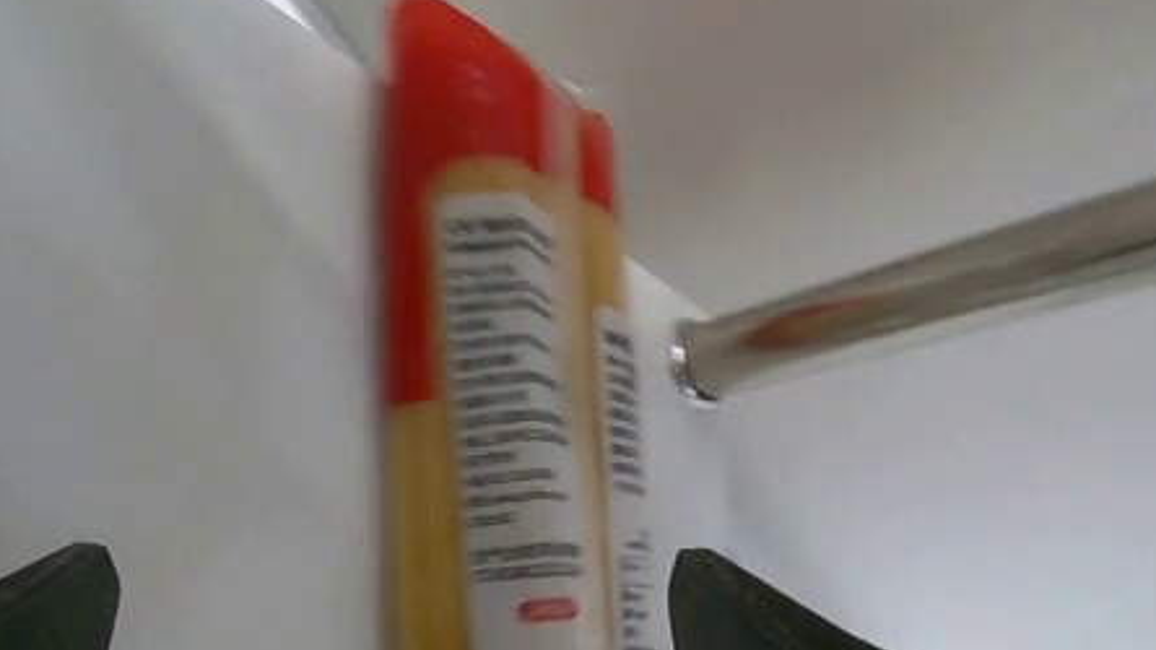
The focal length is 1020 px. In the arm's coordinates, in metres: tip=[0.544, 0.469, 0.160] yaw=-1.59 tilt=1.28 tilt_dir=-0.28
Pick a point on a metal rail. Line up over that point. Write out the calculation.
Metal rail: pixel (1136, 235)
Spot straight below the gripper: (177, 613)
Offset right in the picture ≈ 0.177 m
Offset up in the picture ≈ 0.092 m
Picture right, in the arm's axes = (cos(yaw), sin(yaw)) = (cos(-1.59), sin(-1.59)) = (-0.019, -1.000)
Picture up, in the arm's axes = (-sin(yaw), cos(yaw)) = (1.000, -0.019)
Move = offset right × picture right + offset up × picture up = 0.177 × (-0.019, -1.000) + 0.092 × (1.000, -0.019) = (0.089, -0.179) m
New position = tip + move = (0.544, 0.469) + (0.089, -0.179) = (0.633, 0.290) m
Distance to move = √(0.089² + (-0.179)²) = 0.200 m
Lined up before the move (within 0.02 m)? 0.200 ≥ 0.02, so no
